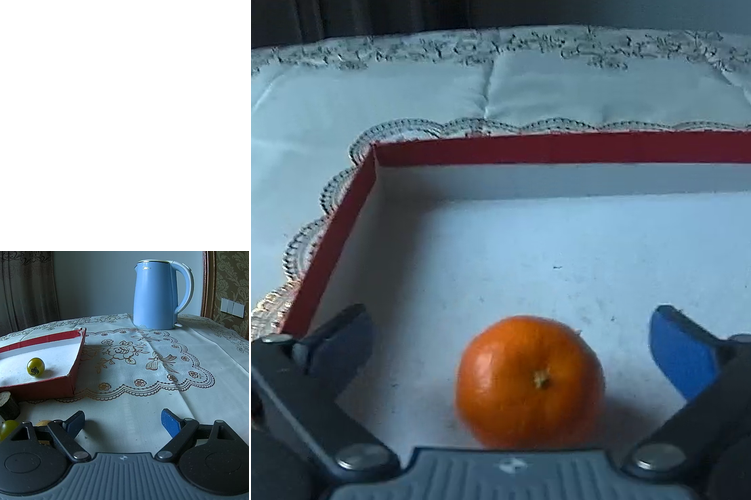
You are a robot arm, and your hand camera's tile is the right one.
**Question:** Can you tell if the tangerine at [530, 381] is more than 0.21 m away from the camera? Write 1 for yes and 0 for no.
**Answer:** 0

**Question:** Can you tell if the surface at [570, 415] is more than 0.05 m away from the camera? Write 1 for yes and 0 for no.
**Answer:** 1

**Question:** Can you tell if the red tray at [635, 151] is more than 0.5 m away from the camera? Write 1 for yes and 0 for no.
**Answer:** 0

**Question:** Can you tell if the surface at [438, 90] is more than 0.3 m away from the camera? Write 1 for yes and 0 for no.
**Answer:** 1

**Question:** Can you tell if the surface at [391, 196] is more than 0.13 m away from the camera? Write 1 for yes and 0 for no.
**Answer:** 1

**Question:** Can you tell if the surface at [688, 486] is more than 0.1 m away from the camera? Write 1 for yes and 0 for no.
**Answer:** 0

